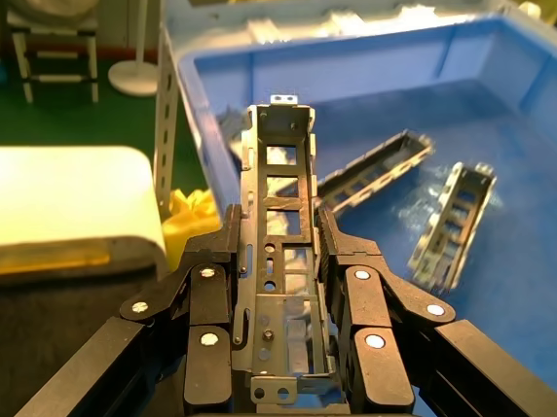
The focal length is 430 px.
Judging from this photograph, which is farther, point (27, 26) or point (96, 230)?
point (27, 26)

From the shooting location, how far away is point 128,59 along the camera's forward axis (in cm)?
248.3

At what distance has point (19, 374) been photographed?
438mm

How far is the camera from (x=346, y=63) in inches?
16.47

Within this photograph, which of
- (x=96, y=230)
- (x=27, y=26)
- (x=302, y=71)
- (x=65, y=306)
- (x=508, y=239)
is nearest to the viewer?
(x=508, y=239)

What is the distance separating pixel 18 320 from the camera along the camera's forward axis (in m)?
0.477

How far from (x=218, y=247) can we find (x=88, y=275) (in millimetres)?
483

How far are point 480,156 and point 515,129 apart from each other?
5.9 cm

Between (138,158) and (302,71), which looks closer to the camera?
(302,71)

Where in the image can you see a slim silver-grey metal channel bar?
[280, 221]

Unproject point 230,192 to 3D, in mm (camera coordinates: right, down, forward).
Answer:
(-32, -10, 277)

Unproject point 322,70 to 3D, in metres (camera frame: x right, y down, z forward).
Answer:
(0.042, -0.134, 0.416)

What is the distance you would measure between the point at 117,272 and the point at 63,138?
63.64 inches

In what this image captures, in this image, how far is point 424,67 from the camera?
0.446m

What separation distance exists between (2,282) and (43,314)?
68 millimetres

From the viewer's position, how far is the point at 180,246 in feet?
2.172

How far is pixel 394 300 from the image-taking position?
0.104 m

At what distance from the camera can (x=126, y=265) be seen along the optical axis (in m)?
0.564
